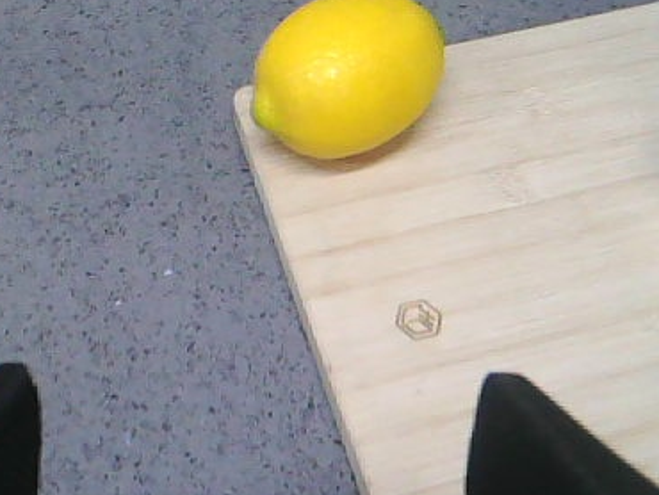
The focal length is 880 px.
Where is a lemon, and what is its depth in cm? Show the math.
Position in the image: (349, 72)
Edges: (254, 66), (439, 79)
Size in pixels = √((439 - 254)² + (79 - 66)²) = 185 px
Physical size ≈ 7.6 cm
Depth = focal length × physical size / size in pixels = 880 × 7.6 / 185 = 36.2 cm
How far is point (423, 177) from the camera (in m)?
0.38
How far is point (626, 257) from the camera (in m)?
0.35
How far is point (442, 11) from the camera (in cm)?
46.8
